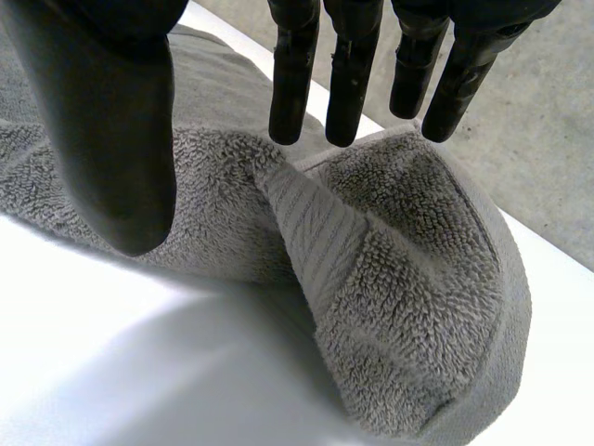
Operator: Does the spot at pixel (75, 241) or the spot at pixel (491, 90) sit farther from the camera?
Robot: the spot at pixel (491, 90)
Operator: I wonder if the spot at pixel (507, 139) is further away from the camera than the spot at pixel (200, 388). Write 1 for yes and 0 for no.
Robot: 1
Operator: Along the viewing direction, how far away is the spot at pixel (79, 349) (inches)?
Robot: 8.3 in
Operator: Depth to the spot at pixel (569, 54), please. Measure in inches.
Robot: 20.4 in
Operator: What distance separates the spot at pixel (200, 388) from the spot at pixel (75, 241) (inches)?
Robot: 5.4 in
